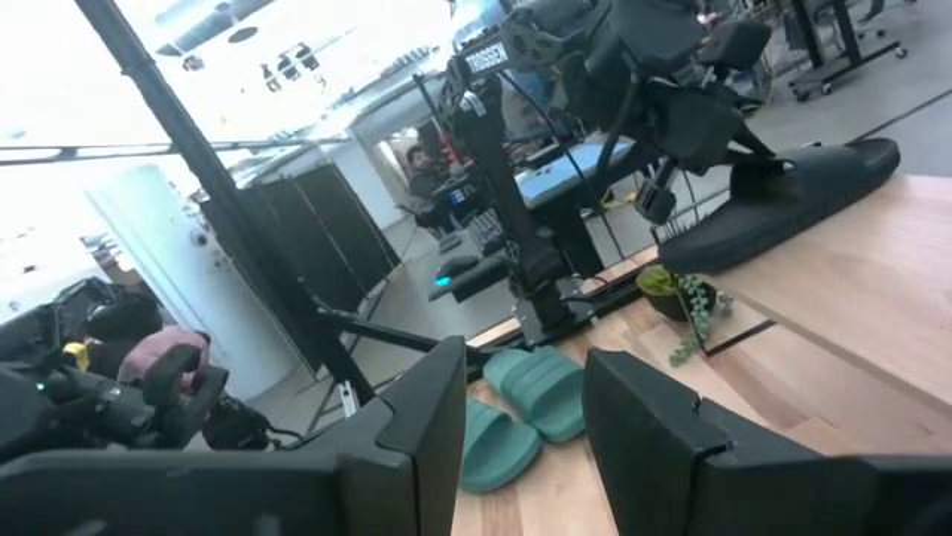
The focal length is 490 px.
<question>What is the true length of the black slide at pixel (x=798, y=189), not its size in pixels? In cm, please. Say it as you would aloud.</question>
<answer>twenty-five centimetres</answer>
